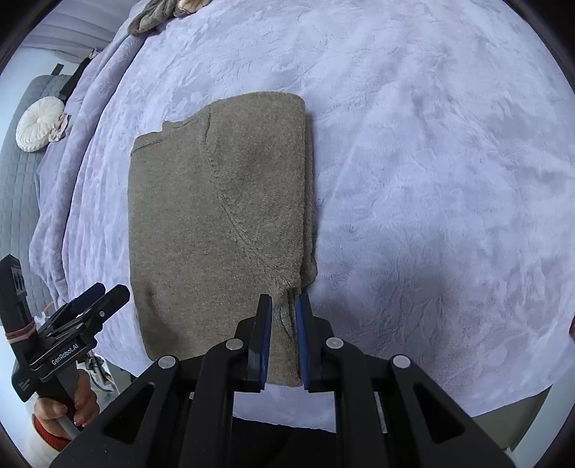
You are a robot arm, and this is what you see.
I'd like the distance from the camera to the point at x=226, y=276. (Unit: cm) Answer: about 17.4 centimeters
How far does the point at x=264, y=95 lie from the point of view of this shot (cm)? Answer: about 16.4 centimeters
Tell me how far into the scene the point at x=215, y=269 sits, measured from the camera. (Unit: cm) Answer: about 17.8 centimeters
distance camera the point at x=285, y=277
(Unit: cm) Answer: about 15.6 centimeters
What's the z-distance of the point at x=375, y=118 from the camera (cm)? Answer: about 14.9 centimeters
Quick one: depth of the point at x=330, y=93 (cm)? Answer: about 16.2 centimeters
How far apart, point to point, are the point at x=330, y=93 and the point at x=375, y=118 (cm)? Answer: about 4.9 centimeters
